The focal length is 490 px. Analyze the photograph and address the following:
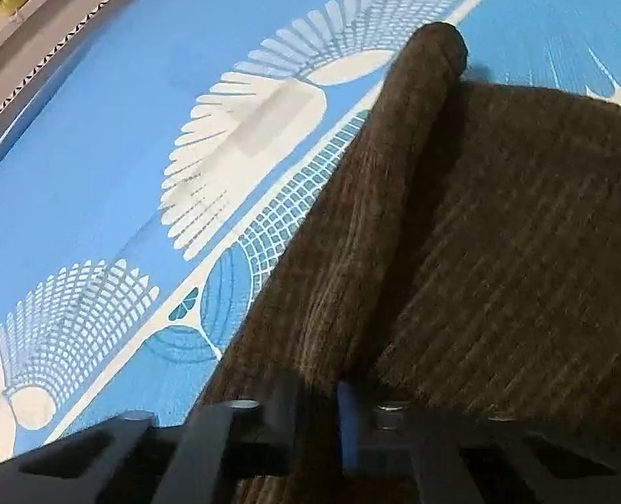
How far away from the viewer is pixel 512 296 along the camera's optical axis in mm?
145

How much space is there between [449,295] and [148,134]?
33.7 centimetres

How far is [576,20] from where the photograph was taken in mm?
230

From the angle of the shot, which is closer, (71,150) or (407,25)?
(407,25)

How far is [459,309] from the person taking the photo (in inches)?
5.88

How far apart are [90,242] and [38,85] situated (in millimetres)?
723

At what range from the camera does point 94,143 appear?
1.556ft

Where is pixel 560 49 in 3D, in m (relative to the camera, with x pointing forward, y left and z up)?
(0.225, -0.133, 0.110)

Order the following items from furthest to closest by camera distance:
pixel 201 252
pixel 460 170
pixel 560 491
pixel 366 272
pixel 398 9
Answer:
pixel 398 9, pixel 201 252, pixel 460 170, pixel 366 272, pixel 560 491

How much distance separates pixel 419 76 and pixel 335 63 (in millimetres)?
149

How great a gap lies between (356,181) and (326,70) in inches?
7.08

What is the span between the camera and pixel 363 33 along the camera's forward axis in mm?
324

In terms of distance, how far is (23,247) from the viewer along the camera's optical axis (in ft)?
1.428

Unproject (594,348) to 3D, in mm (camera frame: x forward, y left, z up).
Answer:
(131, -87, -29)

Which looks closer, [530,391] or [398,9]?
[530,391]

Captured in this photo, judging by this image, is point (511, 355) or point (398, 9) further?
point (398, 9)

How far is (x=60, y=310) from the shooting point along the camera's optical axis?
33.1cm

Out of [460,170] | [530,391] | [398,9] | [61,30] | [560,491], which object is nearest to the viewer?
[560,491]

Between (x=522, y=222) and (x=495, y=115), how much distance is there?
0.050m

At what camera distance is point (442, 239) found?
16.4cm

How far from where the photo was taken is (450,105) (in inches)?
7.44

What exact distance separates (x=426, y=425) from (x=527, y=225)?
0.311ft

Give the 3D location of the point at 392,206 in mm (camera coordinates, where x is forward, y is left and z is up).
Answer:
(164, -27, 15)
